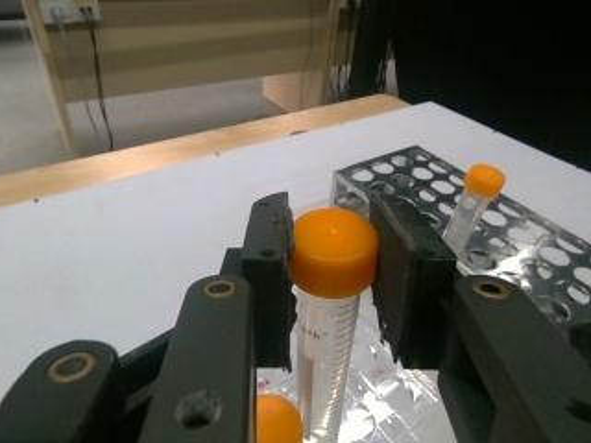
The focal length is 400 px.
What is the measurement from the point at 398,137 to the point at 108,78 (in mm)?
1247

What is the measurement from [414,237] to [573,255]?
247 millimetres

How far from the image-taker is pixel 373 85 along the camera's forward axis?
5.225ft

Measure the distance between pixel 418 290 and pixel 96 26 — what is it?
5.126 feet

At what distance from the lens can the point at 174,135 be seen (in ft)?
6.214

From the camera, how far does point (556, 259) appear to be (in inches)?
10.38

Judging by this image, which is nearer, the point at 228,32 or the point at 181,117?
the point at 228,32

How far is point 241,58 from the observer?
5.301 feet

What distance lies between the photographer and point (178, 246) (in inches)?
13.99

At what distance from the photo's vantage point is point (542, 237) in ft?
0.924

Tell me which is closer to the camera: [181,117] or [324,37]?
[324,37]

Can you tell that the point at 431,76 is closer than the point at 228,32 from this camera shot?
Yes

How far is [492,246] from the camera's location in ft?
0.885

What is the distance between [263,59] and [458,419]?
1.752 metres

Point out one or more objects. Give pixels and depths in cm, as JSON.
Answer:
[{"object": "orange-capped tube", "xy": [331, 277], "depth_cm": 9.0}]

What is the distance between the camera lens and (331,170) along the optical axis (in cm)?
47.9

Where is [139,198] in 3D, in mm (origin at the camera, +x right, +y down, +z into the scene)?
(-160, -24, 407)

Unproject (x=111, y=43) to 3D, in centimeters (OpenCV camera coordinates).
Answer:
(-63.4, -61.5, 136.5)
